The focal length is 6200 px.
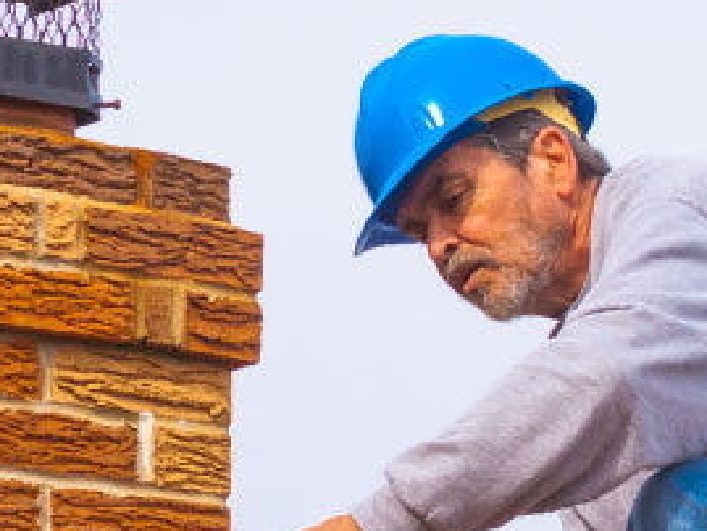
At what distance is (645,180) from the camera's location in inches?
394

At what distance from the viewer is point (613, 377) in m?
9.23

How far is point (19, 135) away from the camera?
983 centimetres

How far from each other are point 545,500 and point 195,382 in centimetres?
81

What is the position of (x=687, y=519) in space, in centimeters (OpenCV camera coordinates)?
(50, 38, 926)

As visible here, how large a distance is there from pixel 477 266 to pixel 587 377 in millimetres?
1334

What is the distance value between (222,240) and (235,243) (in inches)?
1.3

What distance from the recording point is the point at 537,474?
9.24 metres

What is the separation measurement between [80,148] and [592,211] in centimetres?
99

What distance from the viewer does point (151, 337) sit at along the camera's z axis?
9828 millimetres

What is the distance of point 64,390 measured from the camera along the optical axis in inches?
382

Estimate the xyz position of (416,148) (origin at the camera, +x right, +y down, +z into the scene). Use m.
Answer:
(0.11, -0.20, 10.47)

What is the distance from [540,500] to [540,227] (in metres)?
1.19

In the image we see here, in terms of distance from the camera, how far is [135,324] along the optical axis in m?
9.81

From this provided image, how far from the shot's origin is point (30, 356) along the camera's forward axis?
968 centimetres

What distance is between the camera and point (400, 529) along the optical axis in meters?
9.30

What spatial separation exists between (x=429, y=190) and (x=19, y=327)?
1169mm

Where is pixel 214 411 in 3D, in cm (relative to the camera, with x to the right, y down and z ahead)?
(-22, 23, 994)
